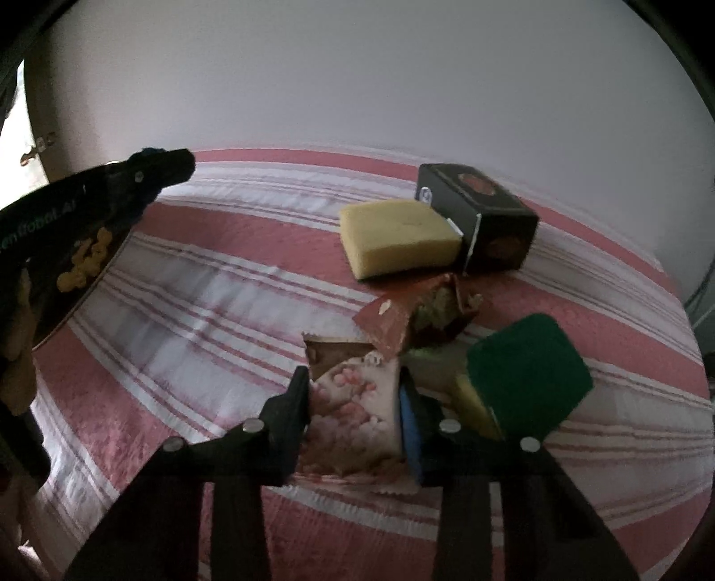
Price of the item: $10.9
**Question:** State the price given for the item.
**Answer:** $10.9

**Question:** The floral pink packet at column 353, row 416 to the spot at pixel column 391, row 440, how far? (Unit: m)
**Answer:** 0.017

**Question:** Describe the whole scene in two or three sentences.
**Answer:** A dark two-fingered gripper reaches over a table covered with a red and white striped cloth, with a pink patterned packet between its fingers. Beyond the packet are a crumpled reddish-brown wrapper, a yellow sponge, a green and yellow sponge and a black box. A plain pale wall stands behind the table, and part of another dark device shows at the left edge.

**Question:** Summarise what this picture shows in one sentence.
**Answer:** A gripper is positioned around a small packet on a striped tablecloth, with sponges, a wrapper and a black box nearby.

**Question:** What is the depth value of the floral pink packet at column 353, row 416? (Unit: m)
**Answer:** 0.098

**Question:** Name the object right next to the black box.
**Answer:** the yellow sponge

